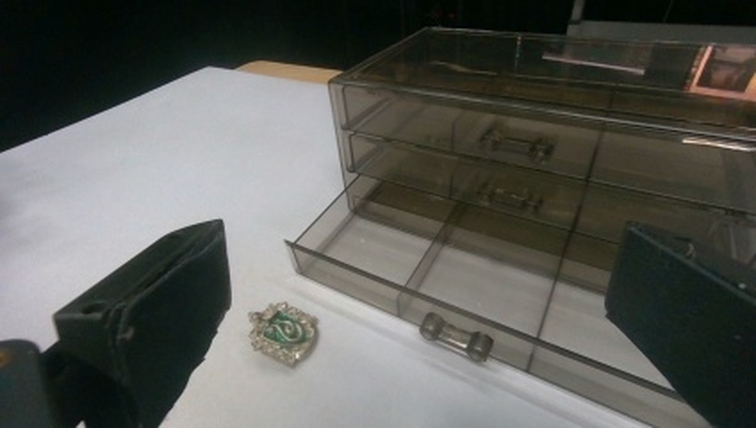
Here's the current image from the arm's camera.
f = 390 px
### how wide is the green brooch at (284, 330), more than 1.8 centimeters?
Yep.

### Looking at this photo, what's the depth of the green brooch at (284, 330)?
The green brooch at (284, 330) is at a depth of 8.3 inches.

